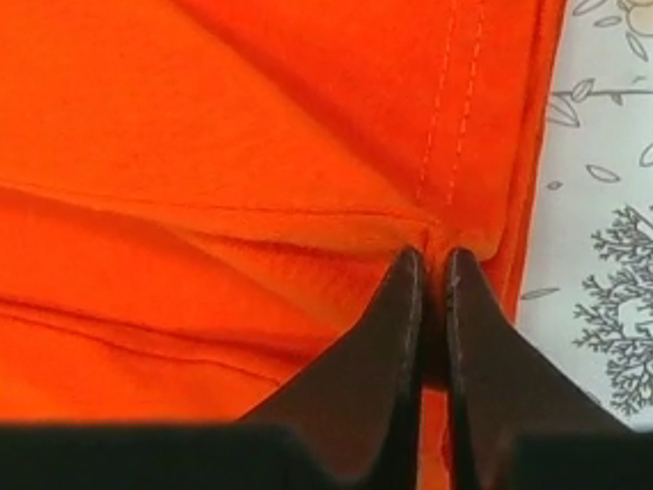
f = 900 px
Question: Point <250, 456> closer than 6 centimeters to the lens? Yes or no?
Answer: Yes.

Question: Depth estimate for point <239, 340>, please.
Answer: 21.4 centimeters.

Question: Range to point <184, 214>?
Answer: 18.8 centimeters.

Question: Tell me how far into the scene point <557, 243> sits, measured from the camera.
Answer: 20.4 centimeters.

